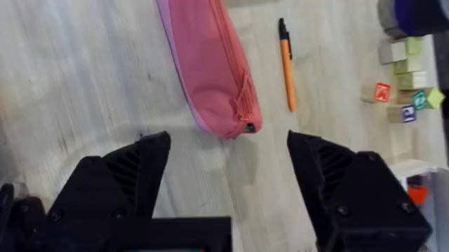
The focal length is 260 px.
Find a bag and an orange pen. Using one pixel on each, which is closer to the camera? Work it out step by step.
Bag: pixel (212, 67), depth ≈ 30.6 cm
Orange pen: pixel (285, 45), depth ≈ 39.7 cm
Depths: 30.6 < 39.7
Closer to the camera: bag
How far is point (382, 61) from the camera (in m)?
0.453
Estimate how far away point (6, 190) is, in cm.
29.3
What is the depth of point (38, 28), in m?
0.316
